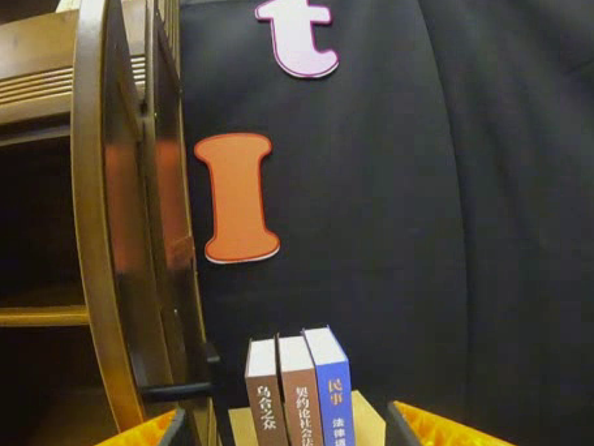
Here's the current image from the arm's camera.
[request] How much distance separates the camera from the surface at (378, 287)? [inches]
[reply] 38.5 in
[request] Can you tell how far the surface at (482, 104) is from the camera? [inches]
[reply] 35.7 in
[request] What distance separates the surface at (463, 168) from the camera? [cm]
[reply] 99.7 cm
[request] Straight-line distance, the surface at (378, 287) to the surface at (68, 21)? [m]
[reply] 0.874 m
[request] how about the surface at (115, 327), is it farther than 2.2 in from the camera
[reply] Yes
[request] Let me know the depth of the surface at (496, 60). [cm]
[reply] 83.5 cm
